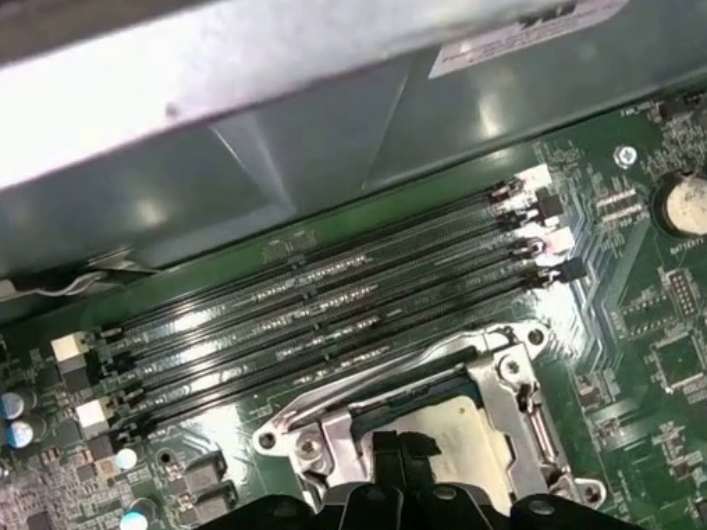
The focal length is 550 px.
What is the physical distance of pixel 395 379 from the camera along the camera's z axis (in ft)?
0.59

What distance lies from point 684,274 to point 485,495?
0.12 m

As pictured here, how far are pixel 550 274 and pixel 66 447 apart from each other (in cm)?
16.4

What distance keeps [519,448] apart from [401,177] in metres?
0.09

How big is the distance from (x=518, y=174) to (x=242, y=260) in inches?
3.60

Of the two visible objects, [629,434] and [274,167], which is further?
[629,434]

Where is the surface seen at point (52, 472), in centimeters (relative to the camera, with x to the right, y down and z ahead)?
(-9.5, 6.5, 17.6)

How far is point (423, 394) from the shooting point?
176 millimetres

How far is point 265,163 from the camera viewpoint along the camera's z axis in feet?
0.33

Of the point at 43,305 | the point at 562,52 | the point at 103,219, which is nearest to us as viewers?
the point at 562,52

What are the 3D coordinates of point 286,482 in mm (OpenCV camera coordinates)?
(-22, 70, 180)

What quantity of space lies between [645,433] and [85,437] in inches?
6.99

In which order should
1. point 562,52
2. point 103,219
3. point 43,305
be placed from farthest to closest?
point 43,305 > point 103,219 > point 562,52

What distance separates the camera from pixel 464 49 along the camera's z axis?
0.240 ft

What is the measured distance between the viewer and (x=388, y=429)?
175mm

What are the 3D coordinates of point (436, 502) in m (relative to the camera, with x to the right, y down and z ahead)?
(0.017, 0.048, 0.111)

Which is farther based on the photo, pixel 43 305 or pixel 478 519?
pixel 43 305

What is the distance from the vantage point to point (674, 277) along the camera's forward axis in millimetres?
187

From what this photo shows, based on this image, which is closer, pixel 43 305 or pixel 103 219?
pixel 103 219

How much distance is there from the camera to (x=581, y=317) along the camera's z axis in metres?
0.18

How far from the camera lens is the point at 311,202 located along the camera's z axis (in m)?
0.16

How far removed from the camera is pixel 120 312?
17.7cm
